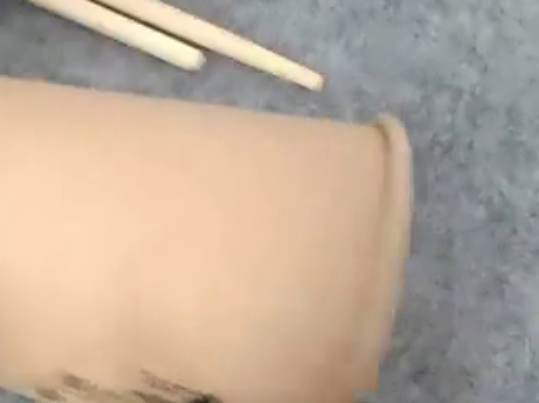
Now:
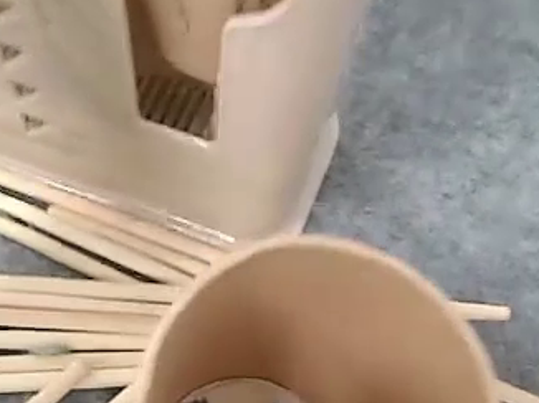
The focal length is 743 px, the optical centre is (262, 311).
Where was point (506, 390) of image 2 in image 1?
[195, 29]
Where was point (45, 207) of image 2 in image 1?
out of view
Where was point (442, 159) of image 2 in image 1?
out of view
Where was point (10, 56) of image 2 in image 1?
out of view
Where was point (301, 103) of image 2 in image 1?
out of view
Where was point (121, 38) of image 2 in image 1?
out of view
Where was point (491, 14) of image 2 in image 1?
out of view
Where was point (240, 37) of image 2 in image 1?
out of view
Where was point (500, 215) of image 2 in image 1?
out of view
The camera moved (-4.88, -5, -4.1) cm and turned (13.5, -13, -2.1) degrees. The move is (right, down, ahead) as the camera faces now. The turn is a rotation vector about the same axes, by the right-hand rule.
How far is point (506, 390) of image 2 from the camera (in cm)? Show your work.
In image 1: (195, 29)
Lens distortion: small
Corrected for the turn = (195, 29) rotated by (-13.5, 13, 2.1) degrees = (371, 216)
Shift in y = 216 - 390 = -174 px
Pixels from centre = 216 - 311 = -95 px
Depth = (focal length * move down - pixels from centre * move ahead) / shift = (743 * (-5) - (-95) * (-4.1)) / (-174) = (-3715 - 389.5) / (-174) = -4104.5 / (-174) = 23.6 cm
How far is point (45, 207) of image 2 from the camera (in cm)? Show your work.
In image 1: out of view, so can't triangulate
Depth by eye ~ 24.8 cm
